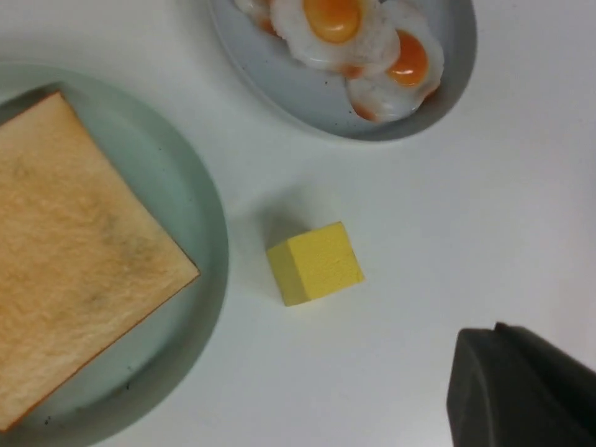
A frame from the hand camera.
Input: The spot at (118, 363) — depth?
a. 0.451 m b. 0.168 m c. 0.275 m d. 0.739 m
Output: c
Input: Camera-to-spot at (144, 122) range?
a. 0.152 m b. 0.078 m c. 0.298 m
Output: c
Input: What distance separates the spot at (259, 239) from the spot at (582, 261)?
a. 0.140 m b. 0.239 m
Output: b
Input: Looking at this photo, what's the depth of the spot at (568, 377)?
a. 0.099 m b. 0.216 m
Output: a
